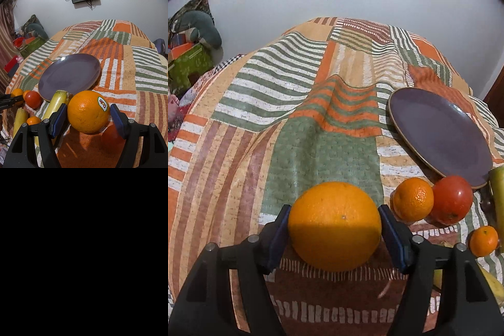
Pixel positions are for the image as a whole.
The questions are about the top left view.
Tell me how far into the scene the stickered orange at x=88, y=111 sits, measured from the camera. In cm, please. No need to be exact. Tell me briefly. About 10 cm.
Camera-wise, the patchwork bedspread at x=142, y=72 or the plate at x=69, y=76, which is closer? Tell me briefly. The patchwork bedspread is nearer.
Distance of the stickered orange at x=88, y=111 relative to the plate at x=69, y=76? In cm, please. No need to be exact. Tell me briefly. Best guess: 15 cm.
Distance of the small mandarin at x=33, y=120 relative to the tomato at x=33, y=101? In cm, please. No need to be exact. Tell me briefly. About 5 cm apart.
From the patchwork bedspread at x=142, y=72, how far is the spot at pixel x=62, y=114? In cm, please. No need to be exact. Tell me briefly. ~21 cm
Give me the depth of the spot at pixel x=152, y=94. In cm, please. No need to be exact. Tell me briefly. Close to 13 cm.
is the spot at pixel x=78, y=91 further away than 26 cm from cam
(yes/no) No.
